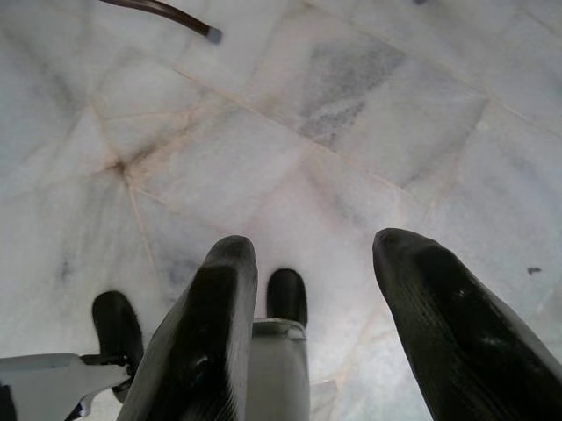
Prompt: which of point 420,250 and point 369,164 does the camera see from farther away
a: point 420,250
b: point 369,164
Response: b

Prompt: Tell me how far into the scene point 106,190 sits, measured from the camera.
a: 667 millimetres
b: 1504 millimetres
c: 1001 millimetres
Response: a

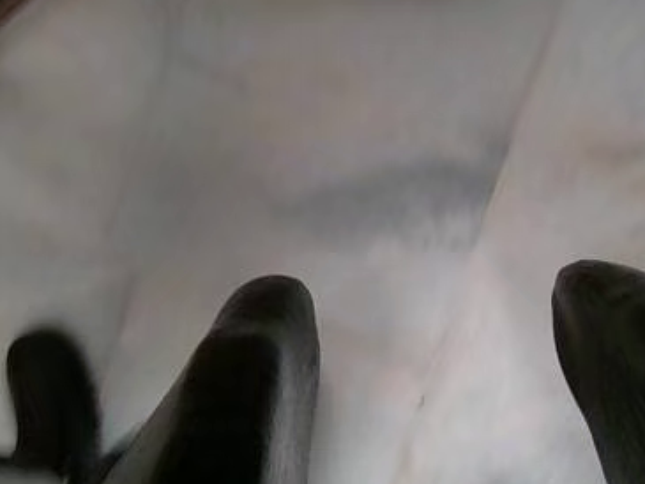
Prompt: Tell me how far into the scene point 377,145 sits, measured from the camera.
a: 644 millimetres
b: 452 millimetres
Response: a

